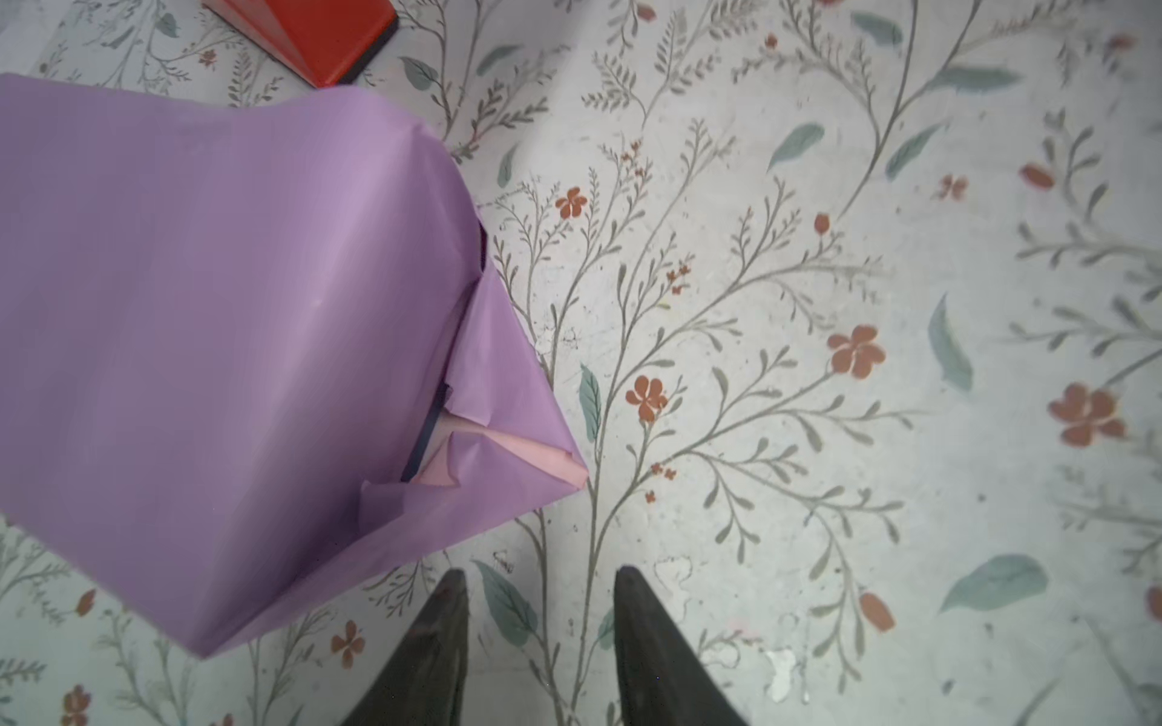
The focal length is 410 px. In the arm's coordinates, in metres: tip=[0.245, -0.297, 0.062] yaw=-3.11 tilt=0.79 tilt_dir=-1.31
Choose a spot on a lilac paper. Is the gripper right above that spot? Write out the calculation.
Lilac paper: at (248, 296)
Going straight down, the gripper lands at: (587, 553)
Offset right in the image ≈ -0.060 m
Offset up in the image ≈ 0.059 m
Image right, in the arm's axes = (cos(yaw), sin(yaw)) = (cos(-3.11), sin(-3.11)) = (-1.000, -0.032)
Image up, in the arm's axes = (-sin(yaw), cos(yaw)) = (0.032, -1.000)
Move = offset right · image right + offset up · image up = -0.060 · (-1.000, -0.032) + 0.059 · (0.032, -1.000) = (0.062, -0.057) m
Goal = tip + move = (0.245, -0.297) + (0.062, -0.057) = (0.307, -0.354) m
Length of the move = √(0.062² + (-0.057)²) = 0.084 m
Lined up (within 0.02 m)? 0.084 ≥ 0.02, so no
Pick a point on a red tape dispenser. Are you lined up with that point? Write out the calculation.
Red tape dispenser: at (324, 36)
Going straight down, the gripper lands at: (587, 553)
Offset right in the image ≈ -0.116 m
Offset up in the image ≈ 0.218 m
Image right, in the arm's axes = (cos(yaw), sin(yaw)) = (cos(-3.11), sin(-3.11)) = (-1.000, -0.032)
Image up, in the arm's axes = (-sin(yaw), cos(yaw)) = (0.032, -1.000)
Move = offset right · image right + offset up · image up = -0.116 · (-1.000, -0.032) + 0.218 · (0.032, -1.000) = (0.123, -0.214) m
Goal = tip + move = (0.245, -0.297) + (0.123, -0.214) = (0.368, -0.511) m
Length of the move = √(0.123² + (-0.214)²) = 0.247 m
Lined up (within 0.02 m)? 0.247 ≥ 0.02, so no
